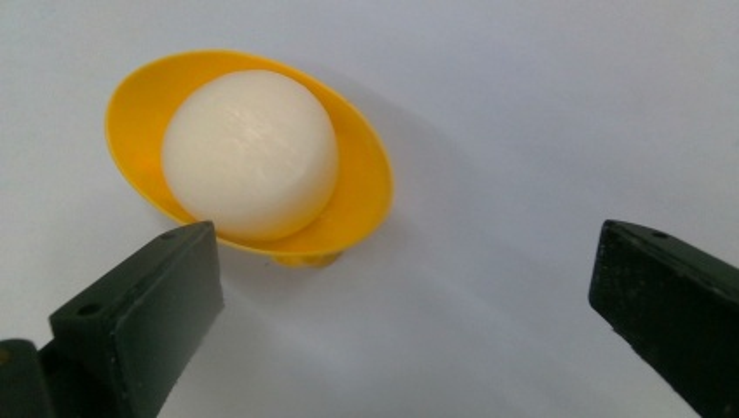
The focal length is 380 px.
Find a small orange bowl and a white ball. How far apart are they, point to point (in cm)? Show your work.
Small orange bowl: pixel (152, 91), depth ≈ 16.0 cm
White ball: pixel (250, 154), depth ≈ 14.0 cm
Gap across the image ≈ 5.6 cm
Depth gap = 16.0 - 14.0 = 2.0 cm
Straight-line distance = √(gap across the image² + depth gap²) = √(5.6² + 2.0²) = 5.9 cm
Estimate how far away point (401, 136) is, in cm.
20.4
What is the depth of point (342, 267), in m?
0.185
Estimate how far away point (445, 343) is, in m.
0.169
